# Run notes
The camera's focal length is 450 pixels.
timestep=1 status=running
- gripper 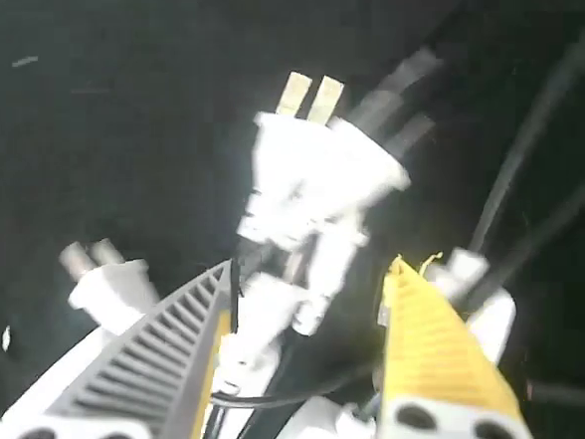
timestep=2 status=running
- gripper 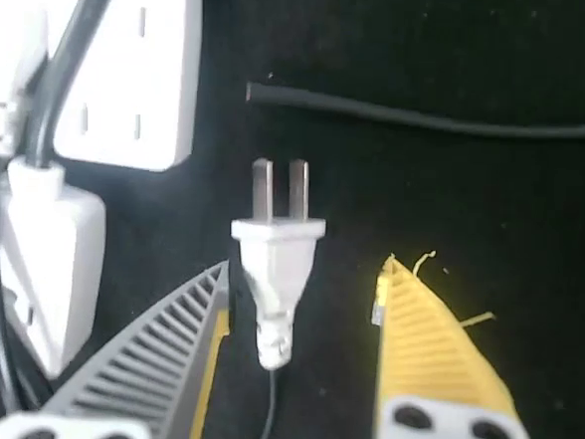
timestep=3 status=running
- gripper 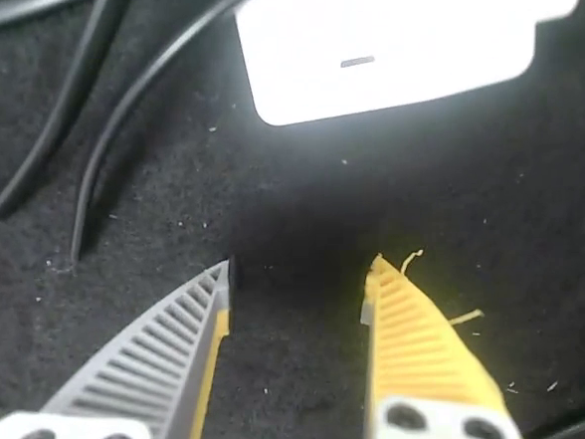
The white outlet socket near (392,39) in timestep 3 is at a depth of 8 cm.
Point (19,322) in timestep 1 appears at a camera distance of 17 cm.
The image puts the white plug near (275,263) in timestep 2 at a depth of 11 cm.
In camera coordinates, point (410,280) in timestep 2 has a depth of 12 cm.
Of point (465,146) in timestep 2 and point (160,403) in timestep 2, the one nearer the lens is point (160,403) in timestep 2.
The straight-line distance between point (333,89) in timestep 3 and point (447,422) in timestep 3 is 6 cm.
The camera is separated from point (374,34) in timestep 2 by 12 cm.
